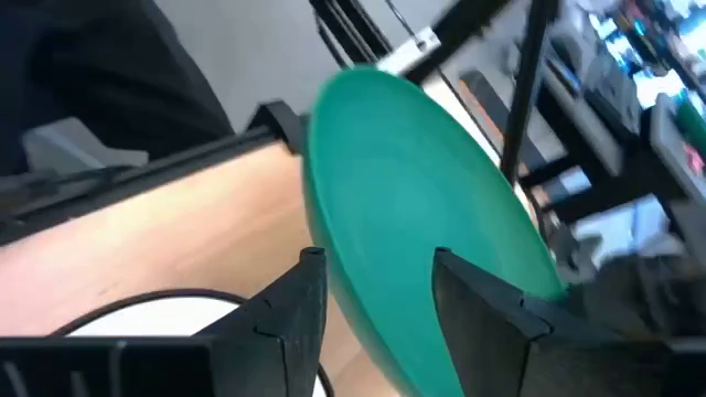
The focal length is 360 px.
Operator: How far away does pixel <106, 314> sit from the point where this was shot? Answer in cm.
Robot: Maybe 18.7 cm.
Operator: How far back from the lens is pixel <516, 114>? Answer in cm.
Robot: Looks like 36.6 cm.
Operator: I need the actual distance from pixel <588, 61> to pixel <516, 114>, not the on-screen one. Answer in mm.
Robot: Just about 639 mm.
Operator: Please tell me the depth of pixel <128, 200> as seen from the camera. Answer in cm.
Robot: 25.2 cm, roughly.
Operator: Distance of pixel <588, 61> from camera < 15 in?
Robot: no
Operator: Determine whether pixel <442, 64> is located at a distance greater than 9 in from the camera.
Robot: yes
